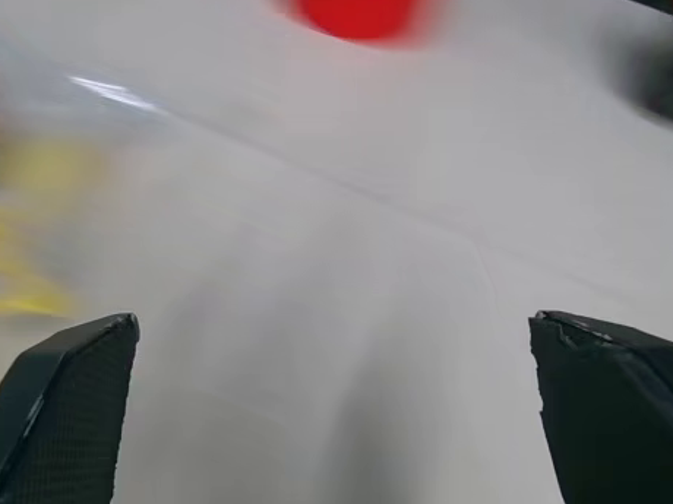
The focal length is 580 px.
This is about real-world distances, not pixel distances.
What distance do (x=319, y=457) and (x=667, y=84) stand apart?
346 mm

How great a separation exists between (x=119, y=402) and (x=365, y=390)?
11.0cm

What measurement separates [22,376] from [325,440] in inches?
4.66

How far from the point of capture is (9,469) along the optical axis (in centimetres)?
5.5

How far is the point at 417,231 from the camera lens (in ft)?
0.87

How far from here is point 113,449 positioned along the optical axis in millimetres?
84

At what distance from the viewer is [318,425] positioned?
0.17 metres

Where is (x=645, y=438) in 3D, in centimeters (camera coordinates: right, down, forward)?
(3.6, 2.2, 6.9)

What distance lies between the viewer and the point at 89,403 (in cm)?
7.4

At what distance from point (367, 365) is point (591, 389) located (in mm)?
118

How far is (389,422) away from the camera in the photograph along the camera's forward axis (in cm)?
17.9

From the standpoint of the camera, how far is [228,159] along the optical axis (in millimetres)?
268

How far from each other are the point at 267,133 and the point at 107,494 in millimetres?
230

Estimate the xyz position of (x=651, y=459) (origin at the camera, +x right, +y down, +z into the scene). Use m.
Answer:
(0.036, 0.024, 0.068)

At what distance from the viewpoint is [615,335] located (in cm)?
8.2

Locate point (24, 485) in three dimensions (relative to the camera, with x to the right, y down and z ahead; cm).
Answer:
(-3.3, 2.5, 5.6)

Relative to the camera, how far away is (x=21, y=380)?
2.58 inches
